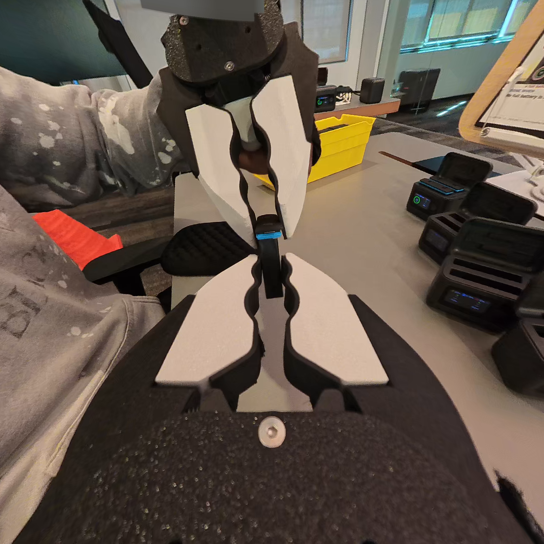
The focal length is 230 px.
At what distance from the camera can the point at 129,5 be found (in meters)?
2.546

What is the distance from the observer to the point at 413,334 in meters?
0.242

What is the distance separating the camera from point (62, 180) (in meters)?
0.299

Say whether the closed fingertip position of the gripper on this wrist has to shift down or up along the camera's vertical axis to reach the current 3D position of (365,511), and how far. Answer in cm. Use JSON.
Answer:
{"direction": "down", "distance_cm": 5.0}

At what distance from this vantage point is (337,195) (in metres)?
0.491

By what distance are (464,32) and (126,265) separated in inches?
236.32

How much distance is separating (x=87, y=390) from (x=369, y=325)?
0.235 meters

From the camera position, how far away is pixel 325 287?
0.100 meters

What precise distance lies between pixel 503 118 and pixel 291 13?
4134 mm

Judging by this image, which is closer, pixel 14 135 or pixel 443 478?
pixel 443 478

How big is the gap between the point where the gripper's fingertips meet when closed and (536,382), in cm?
22.6

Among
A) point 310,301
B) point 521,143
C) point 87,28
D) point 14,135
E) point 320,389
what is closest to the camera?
point 320,389

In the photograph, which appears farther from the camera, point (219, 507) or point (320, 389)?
point (320, 389)

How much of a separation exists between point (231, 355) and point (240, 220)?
8.7 cm

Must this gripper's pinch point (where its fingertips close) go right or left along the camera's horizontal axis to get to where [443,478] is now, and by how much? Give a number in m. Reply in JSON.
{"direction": "right", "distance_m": 0.032}

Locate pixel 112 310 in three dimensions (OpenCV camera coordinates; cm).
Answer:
(-18.6, 4.5, 26.5)

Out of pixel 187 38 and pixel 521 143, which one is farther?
pixel 521 143

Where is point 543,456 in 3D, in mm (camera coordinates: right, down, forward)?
(195, 132, 164)

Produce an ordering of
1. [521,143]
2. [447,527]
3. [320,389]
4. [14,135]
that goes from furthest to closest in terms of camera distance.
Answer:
[521,143], [14,135], [320,389], [447,527]

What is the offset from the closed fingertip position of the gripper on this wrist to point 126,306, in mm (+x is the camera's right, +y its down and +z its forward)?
(-180, 51, 137)

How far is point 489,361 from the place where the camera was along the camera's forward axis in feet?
0.704

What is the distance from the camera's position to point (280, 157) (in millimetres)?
132

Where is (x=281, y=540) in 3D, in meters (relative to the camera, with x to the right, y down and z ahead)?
(0.002, 0.043, 0.037)

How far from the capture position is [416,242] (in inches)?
13.81

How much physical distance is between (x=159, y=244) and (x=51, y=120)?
10.45 inches

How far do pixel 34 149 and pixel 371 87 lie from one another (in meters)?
0.852

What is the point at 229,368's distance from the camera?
0.066 meters
